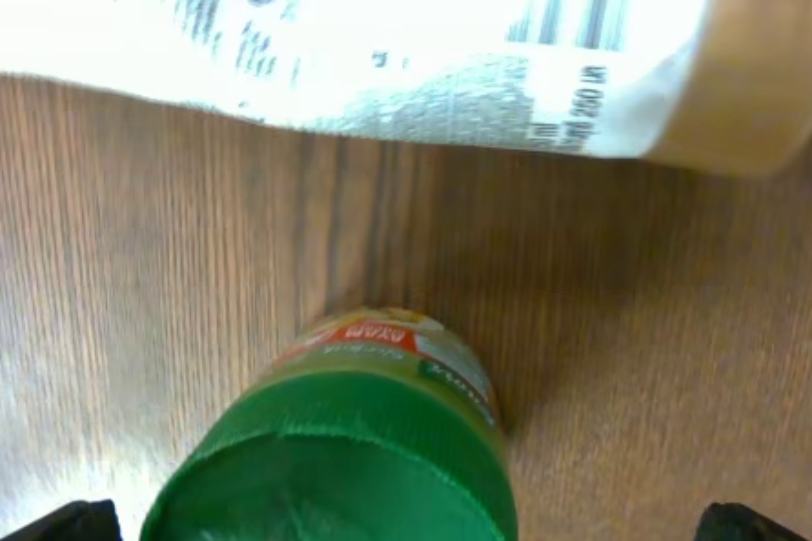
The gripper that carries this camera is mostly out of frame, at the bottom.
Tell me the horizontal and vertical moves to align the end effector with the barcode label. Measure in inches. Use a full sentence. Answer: To face the barcode label head-on, the hand should translate 1.3 in right and 3.0 in up.
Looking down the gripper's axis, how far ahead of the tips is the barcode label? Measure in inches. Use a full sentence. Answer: Projected onto the approach axis, the distance from the fingertips to the barcode label comes to 1.9 in.
